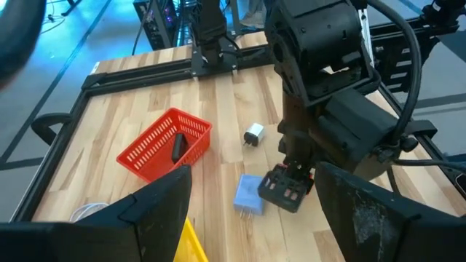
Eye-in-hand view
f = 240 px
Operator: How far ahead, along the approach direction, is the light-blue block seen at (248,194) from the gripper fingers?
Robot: 0.222 meters
